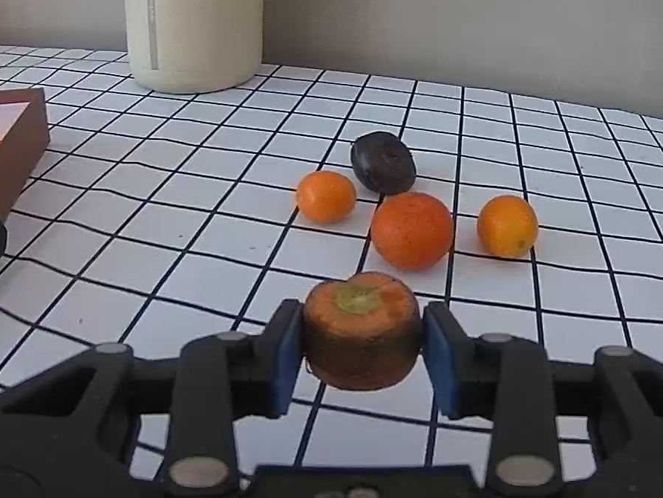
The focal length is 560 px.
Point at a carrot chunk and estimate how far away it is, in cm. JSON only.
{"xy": [362, 332], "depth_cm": 13.0}
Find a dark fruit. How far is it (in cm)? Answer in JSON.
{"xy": [384, 163], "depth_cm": 34.4}
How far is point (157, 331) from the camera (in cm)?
23.7
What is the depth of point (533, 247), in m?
0.314
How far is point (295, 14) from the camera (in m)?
0.570
